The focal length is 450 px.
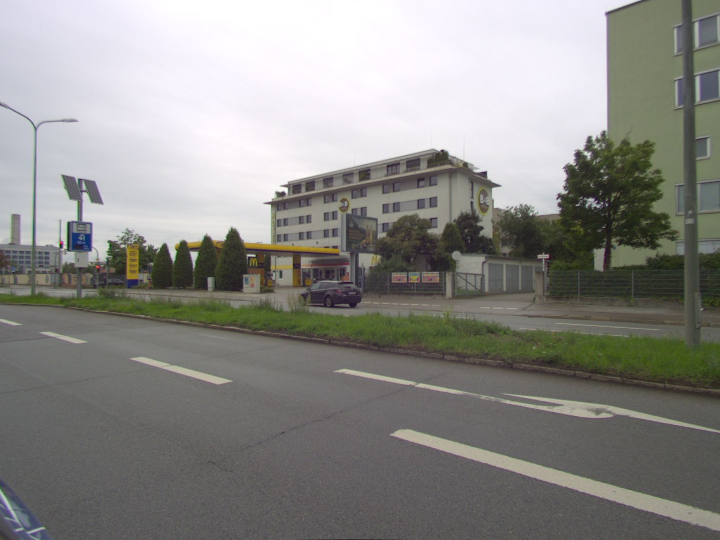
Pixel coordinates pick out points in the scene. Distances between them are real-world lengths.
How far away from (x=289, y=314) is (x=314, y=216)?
62.8 m

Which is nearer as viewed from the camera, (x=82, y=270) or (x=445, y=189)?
(x=445, y=189)

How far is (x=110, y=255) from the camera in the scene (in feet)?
211

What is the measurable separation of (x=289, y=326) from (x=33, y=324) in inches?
387

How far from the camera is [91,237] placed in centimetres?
2318

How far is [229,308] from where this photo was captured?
16290 millimetres

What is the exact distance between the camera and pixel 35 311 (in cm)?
2007

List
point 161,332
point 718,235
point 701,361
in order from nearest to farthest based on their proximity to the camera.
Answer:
point 701,361 → point 161,332 → point 718,235

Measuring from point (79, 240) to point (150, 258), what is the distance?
1782 inches

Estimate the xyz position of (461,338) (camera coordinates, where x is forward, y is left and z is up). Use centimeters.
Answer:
(808, -182, -119)

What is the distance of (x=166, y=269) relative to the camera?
54.3m

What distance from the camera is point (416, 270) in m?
33.1

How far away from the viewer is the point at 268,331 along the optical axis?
35.0ft

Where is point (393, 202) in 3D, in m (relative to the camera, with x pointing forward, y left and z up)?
(63.70, -4.84, 9.26)

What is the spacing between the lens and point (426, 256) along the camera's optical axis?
1394 inches

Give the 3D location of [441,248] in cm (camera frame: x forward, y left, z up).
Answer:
(3309, -602, 157)

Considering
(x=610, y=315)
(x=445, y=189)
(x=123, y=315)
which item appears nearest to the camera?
(x=123, y=315)

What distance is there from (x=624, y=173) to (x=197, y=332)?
64.7ft

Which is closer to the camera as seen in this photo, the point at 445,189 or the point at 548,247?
the point at 548,247

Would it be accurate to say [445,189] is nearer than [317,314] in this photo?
No

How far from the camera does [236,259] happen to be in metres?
44.3

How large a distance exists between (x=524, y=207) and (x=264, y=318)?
46009mm

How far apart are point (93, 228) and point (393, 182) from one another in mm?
45274
